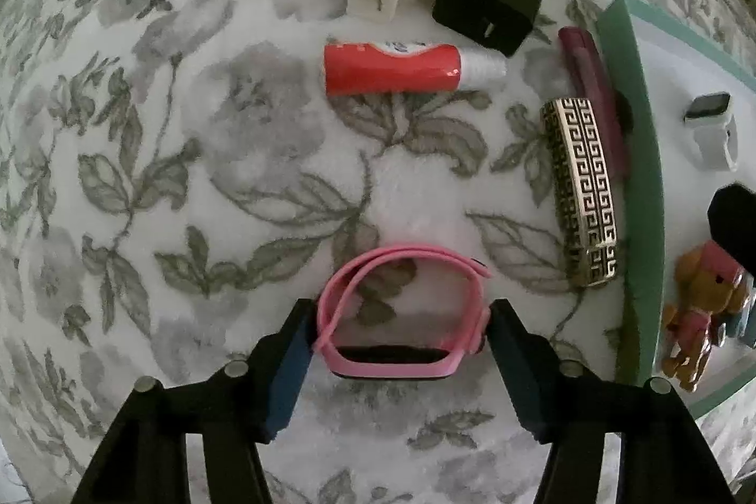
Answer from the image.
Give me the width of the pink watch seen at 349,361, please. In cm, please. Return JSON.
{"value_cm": 6.2}
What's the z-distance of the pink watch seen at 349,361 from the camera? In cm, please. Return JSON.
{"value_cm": 10.3}
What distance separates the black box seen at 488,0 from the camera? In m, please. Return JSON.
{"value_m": 0.109}
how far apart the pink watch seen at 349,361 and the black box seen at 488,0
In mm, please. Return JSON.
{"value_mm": 148}
